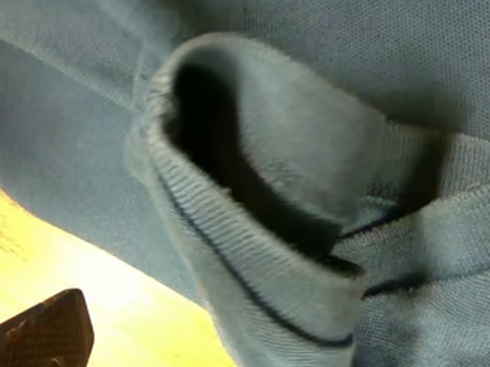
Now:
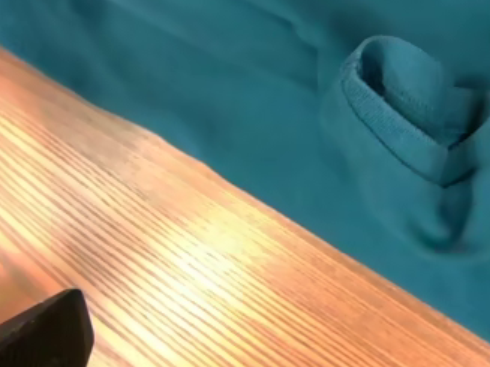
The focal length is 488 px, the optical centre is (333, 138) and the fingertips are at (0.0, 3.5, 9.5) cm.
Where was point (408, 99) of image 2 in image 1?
[285, 175]
